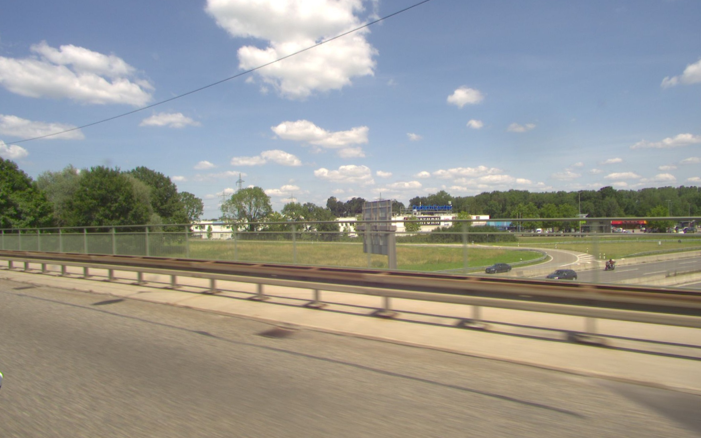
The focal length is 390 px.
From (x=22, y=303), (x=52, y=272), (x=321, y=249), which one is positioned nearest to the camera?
(x=22, y=303)

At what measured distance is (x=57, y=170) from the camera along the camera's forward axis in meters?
74.0

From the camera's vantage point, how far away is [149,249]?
15055 millimetres

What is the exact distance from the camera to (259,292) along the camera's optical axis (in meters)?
7.32

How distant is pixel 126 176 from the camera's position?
6756cm

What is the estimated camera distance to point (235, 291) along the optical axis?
27.2 feet

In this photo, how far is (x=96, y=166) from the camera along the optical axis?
6704 cm

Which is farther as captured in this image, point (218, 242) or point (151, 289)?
point (218, 242)

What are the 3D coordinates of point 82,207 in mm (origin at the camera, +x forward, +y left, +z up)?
(65046, 44295, 1780)

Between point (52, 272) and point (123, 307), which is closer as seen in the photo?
point (123, 307)

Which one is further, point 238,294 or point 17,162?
point 17,162

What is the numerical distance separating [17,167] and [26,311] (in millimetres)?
52252

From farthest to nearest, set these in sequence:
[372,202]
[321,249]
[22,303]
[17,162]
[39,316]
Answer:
[17,162] → [372,202] → [321,249] → [22,303] → [39,316]

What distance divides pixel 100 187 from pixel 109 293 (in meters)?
65.6

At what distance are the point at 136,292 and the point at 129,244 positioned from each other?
854 centimetres

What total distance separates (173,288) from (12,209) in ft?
151

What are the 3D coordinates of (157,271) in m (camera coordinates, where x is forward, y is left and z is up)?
(8.46, 4.15, -1.08)

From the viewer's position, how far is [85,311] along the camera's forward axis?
22.8ft

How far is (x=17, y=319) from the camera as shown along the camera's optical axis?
6371 mm

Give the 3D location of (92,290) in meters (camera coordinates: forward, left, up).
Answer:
(8.86, 5.82, -1.55)

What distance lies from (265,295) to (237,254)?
5050 mm

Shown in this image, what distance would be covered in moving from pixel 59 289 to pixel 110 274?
107 centimetres

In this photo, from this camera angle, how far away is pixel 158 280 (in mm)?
9868
